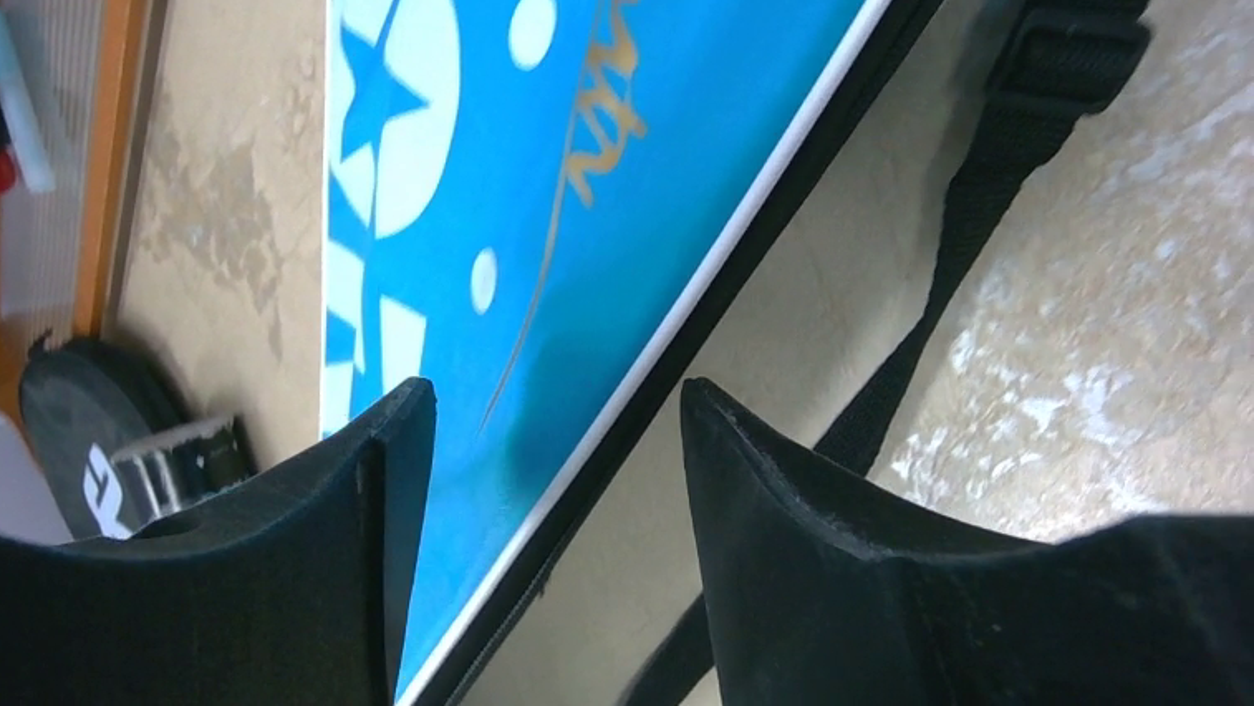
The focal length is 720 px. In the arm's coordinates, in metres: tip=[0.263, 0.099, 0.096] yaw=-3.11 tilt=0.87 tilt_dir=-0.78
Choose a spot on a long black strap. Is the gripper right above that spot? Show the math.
Long black strap: pixel (1075, 47)
Spot straight below the gripper: (749, 298)
Error right in the image: about 0.071 m
Error up in the image: about 0.069 m
Image right, in the arm's axes = (cos(yaw), sin(yaw)) = (cos(-3.11), sin(-3.11)) = (-1.000, -0.032)
Image up, in the arm's axes = (-sin(yaw), cos(yaw)) = (0.032, -1.000)
Move = error right * image right + error up * image up = 0.071 * (-1.000, -0.032) + 0.069 * (0.032, -1.000) = (-0.069, -0.071) m
Target = tip + move = (0.263, 0.099) + (-0.069, -0.071) = (0.194, 0.028) m
Length of the move = sqrt((-0.069)^2 + (-0.071)^2) = 0.099 m
Lined up (within 0.02 m)? 0.099 >= 0.02, so no
